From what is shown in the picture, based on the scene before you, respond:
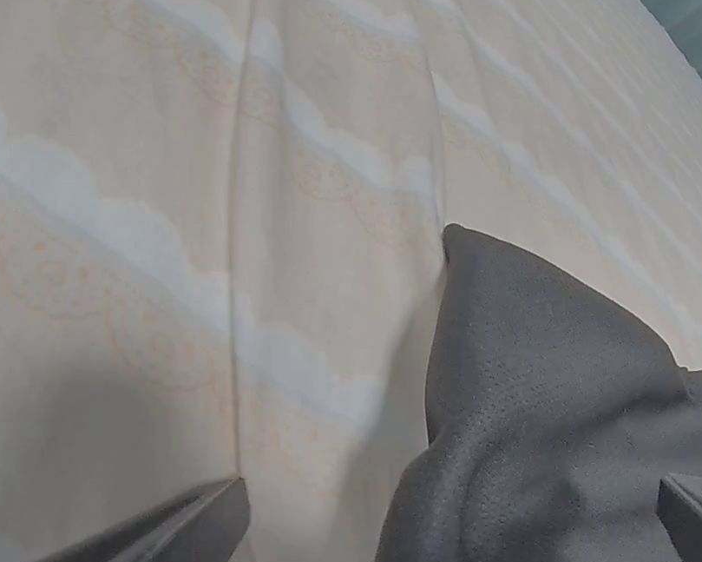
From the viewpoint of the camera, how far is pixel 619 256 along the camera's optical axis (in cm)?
23.1

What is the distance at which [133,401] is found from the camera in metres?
0.092

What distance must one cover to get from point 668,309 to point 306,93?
25.3 centimetres

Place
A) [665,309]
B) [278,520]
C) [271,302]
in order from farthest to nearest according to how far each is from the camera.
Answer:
[665,309] → [271,302] → [278,520]

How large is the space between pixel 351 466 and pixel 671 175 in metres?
0.419

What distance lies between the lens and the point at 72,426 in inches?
3.32

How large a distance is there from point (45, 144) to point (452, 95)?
0.549ft

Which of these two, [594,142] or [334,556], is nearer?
[334,556]

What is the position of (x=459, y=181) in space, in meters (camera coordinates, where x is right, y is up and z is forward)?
(0.043, 0.040, 0.177)

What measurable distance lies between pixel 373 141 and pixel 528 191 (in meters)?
0.091

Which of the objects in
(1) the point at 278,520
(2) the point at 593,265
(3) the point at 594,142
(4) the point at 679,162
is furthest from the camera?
(4) the point at 679,162

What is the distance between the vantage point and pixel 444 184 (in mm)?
172

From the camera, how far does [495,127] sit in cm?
21.0

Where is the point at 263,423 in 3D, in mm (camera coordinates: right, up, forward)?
(-21, -33, 103)

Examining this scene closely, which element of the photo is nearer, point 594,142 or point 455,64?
point 455,64

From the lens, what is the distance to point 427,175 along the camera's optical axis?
0.540ft

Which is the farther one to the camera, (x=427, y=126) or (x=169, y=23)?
(x=427, y=126)

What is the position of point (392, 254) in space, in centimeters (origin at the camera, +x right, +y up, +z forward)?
(1.3, 0.9, 14.3)

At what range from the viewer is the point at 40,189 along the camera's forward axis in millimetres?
97

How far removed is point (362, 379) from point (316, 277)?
0.030 meters

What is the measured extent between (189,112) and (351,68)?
7.1cm

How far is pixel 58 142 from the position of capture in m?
0.103

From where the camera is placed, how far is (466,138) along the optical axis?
0.192 meters
